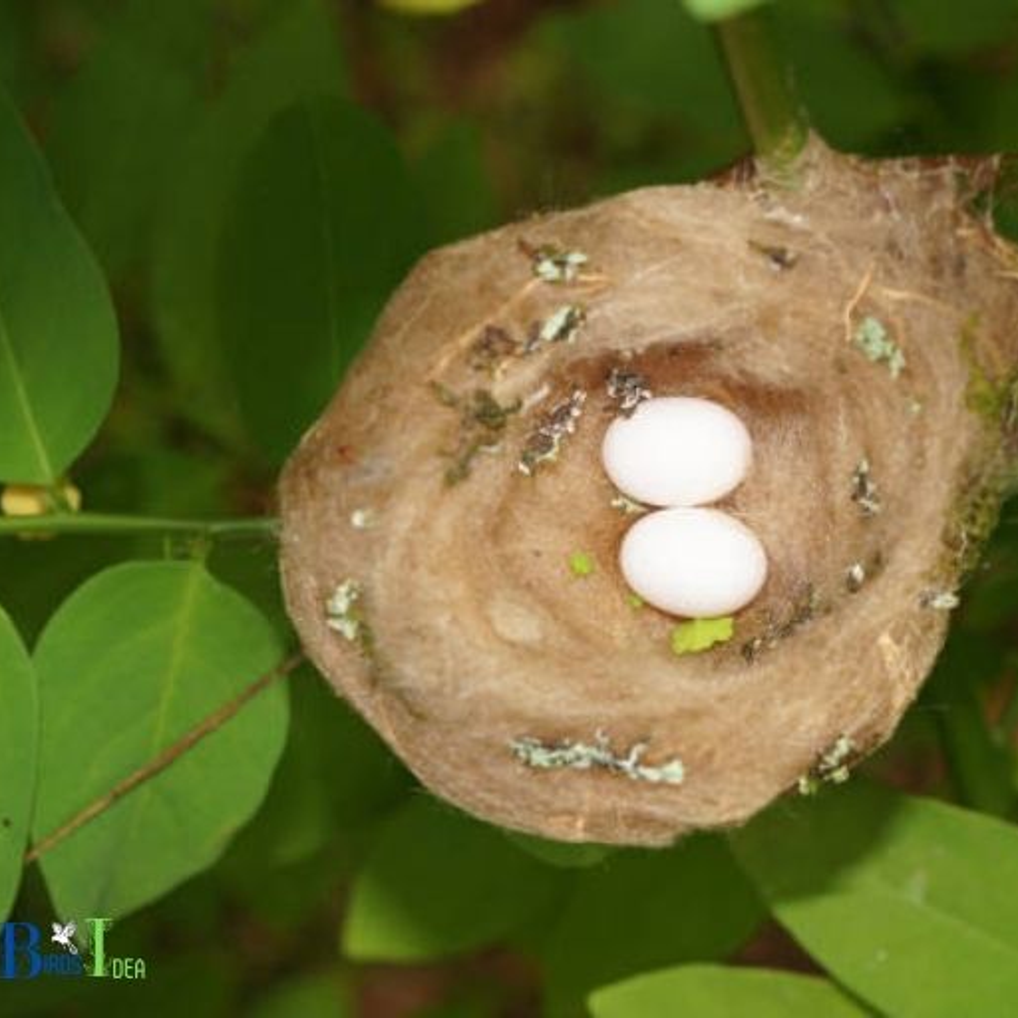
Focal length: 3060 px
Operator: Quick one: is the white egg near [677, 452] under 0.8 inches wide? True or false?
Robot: true
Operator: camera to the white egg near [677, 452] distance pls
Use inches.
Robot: 11 inches
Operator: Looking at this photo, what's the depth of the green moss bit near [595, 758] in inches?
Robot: 10 inches
